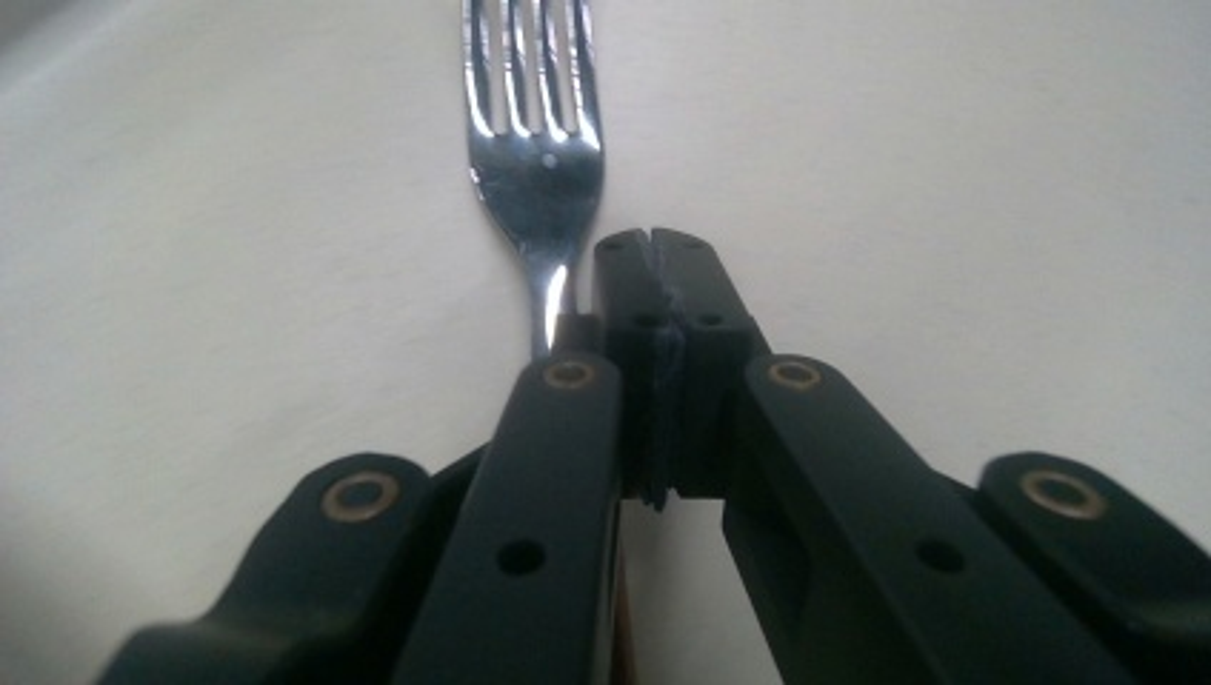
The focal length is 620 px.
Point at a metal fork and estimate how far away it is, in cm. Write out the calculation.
Position in the image: (535, 141)
Opposite edges: (473, 180), (601, 170)
Span in pixels = √((601 - 473)² + (180 - 170)²) = 128 px
Real span ≈ 2.4 cm
Distance = focal length × real span / span in pixels = 620 × 2.4 / 128 = 11.6 cm
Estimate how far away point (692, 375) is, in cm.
8.4
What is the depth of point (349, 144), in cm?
11.2
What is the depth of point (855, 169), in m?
0.12
